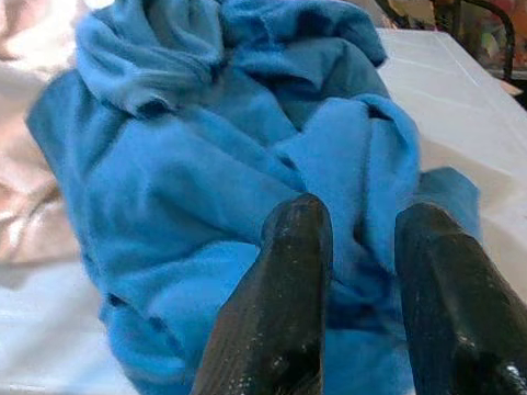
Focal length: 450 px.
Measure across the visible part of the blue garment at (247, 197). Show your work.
Real size ≈ 13.7 cm
Opposite edges: (101, 290), (395, 105)
Apparent size = √((395 - 101)² + (290 - 105)²) = 347 px
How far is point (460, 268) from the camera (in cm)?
7.0
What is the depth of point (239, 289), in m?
0.069
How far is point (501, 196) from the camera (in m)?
0.332
